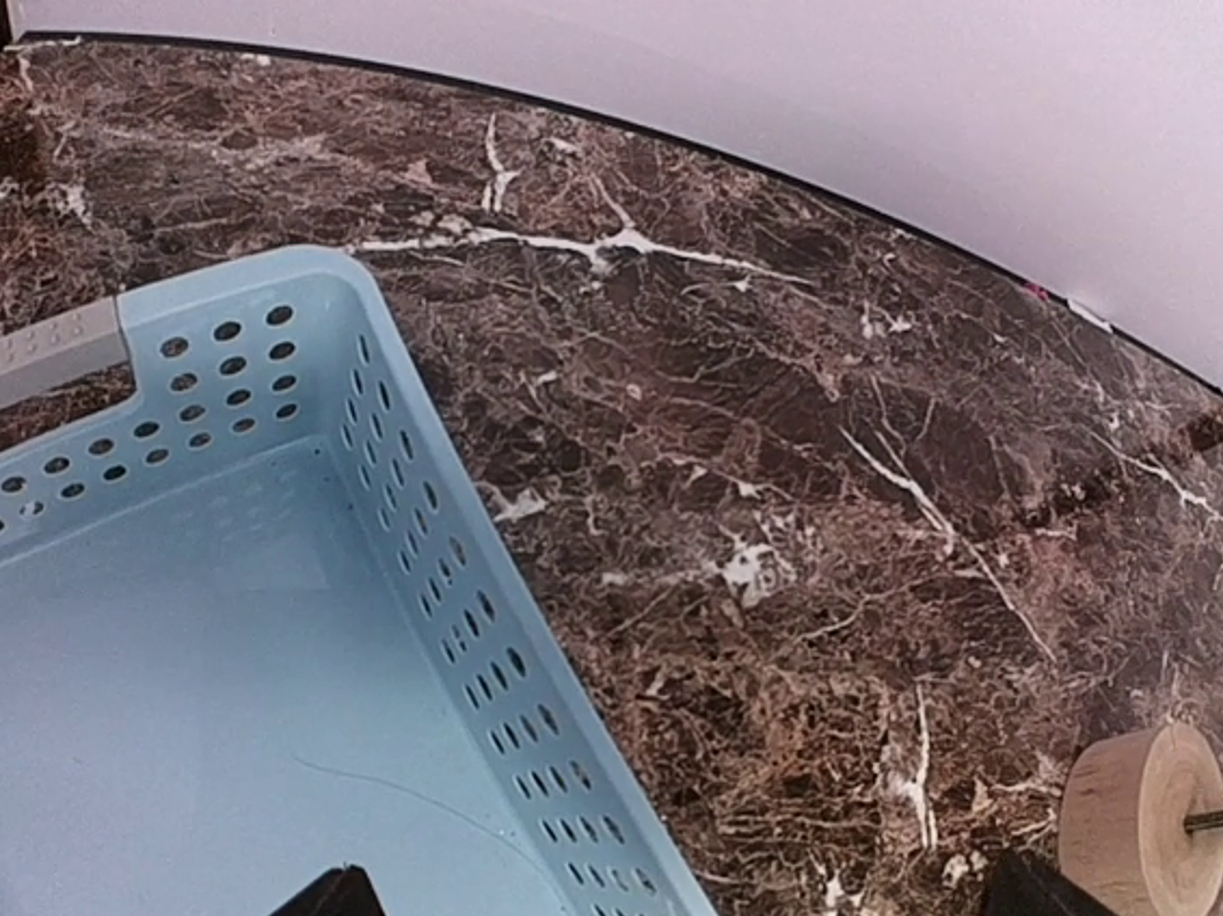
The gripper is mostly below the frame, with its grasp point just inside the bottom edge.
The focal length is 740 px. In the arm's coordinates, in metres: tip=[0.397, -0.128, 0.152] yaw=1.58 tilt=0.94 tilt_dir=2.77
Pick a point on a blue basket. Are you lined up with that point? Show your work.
Blue basket: at (253, 714)
Spot straight below the gripper: (483, 872)
Offset right in the image ≈ -0.074 m
Offset up in the image ≈ 0.041 m
Image right, in the arm's axes = (cos(yaw), sin(yaw)) = (cos(1.58), sin(1.58)) = (-0.009, 1.000)
Image up, in the arm's axes = (-sin(yaw), cos(yaw)) = (-1.000, -0.009)
Move = offset right * image right + offset up * image up = -0.074 * (-0.009, 1.000) + 0.041 * (-1.000, -0.009) = (-0.040, -0.074) m
Goal = tip + move = (0.397, -0.128) + (-0.040, -0.074) = (0.357, -0.202) m
Distance to move = sqrt((-0.040)^2 + (-0.074)^2) = 0.084 m
Lined up (within 0.02 m)? 0.084 >= 0.02, so no
